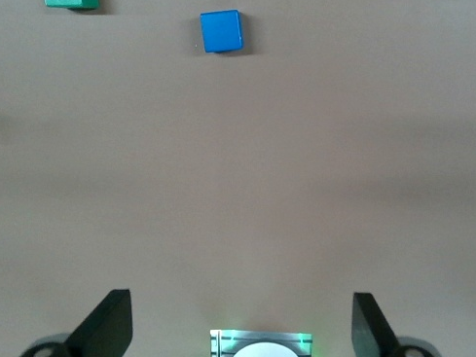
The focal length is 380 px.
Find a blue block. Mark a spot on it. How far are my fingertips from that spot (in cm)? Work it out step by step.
Where the fingertips would meet: at (246, 301), depth ≈ 16.4 cm
Blue block: at (222, 28), depth ≈ 48.9 cm
Ahead = object depth − fingertip depth = 48.9 − 16.4 = 32.5 cm
Right of the fingertips ≈ -5.3 cm
Down from the fingertips ≈ -23.6 cm
Total distance = √(ahead² + right² + down²) = √(32.5² + (-5.3)² + (-23.6)²) = 40.5 cm
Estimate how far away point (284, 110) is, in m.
0.576
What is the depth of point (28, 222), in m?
0.646
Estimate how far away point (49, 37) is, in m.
0.543
